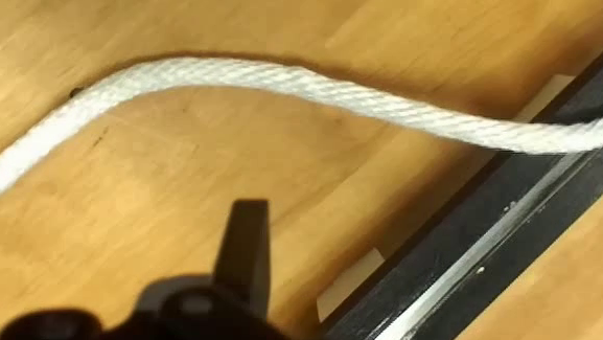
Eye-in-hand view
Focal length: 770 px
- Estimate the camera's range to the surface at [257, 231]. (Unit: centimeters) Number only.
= 14.2
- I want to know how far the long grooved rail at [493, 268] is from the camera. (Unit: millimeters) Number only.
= 462
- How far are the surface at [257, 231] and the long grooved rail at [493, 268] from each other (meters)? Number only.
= 0.347
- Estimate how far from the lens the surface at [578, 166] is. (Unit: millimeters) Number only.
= 455
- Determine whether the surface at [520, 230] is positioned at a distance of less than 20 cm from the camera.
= no
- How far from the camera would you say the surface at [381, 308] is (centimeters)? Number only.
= 45.0
